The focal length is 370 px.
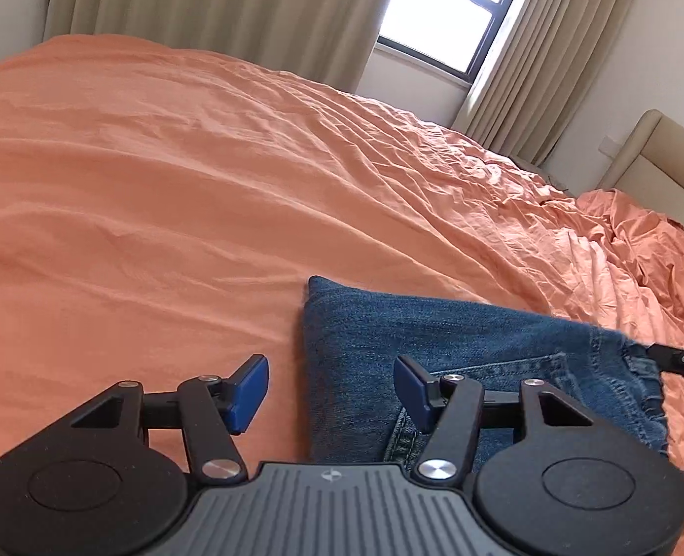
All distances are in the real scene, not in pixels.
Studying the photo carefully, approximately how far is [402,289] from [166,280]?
19.2 centimetres

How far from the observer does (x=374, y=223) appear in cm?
37.4

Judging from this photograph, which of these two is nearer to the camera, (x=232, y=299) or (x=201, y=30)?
(x=232, y=299)

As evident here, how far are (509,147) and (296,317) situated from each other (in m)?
1.860

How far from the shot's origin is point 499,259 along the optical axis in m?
0.416

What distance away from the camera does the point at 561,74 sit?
145.5 cm

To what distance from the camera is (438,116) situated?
168.2 cm

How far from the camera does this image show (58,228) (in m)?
0.206

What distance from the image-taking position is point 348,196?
0.393 metres

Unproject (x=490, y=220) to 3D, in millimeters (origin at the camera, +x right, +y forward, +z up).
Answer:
(244, 566, 94)

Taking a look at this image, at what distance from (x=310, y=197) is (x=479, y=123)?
156.0cm

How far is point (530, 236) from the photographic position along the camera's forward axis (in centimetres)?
59.4

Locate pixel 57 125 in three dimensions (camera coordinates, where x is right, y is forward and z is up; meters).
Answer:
(-0.311, 0.292, 0.169)

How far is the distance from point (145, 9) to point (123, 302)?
1.495 meters

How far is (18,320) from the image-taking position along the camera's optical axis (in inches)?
6.00

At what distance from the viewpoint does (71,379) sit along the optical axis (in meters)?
0.150

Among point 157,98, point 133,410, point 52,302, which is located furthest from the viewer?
point 157,98

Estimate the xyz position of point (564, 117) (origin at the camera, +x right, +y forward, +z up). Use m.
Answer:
(1.258, 1.665, 0.897)

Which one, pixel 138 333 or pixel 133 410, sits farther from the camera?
pixel 138 333

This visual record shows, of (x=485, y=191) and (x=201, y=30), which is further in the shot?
(x=201, y=30)

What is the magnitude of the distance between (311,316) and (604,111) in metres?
2.098

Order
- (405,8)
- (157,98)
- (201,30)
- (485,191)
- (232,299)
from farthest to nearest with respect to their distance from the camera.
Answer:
(405,8) → (201,30) → (485,191) → (157,98) → (232,299)

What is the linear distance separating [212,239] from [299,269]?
72mm
